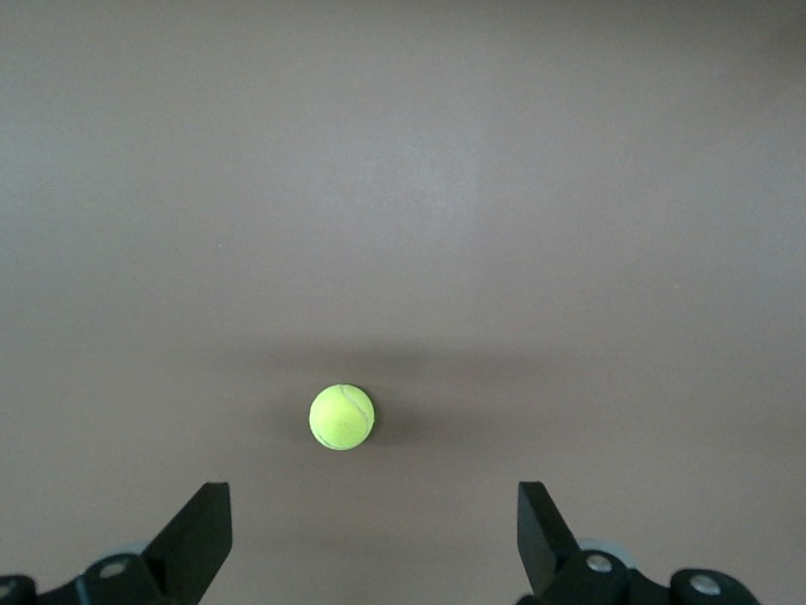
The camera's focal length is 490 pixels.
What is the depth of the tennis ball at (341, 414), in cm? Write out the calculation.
True span ~ 6.7 cm
Opposite edges: (341, 385), (341, 449)
Apparent span = 449 - 385 = 64 px
Distance from the camera = focal length * true span / apparent span = 490 * 6.7 / 64 = 51.3 cm
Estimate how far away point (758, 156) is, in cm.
50.2
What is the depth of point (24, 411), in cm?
53.5
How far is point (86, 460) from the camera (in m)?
0.54
